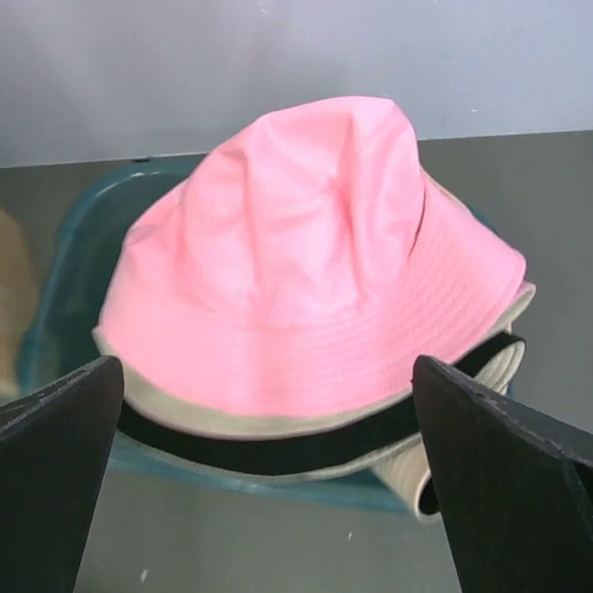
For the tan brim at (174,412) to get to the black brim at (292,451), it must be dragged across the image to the right.
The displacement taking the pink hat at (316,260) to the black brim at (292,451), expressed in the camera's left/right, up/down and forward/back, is 1.7 centimeters left, 12.9 centimeters down and 0.2 centimeters back.
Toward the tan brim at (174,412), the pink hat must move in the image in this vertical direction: down.
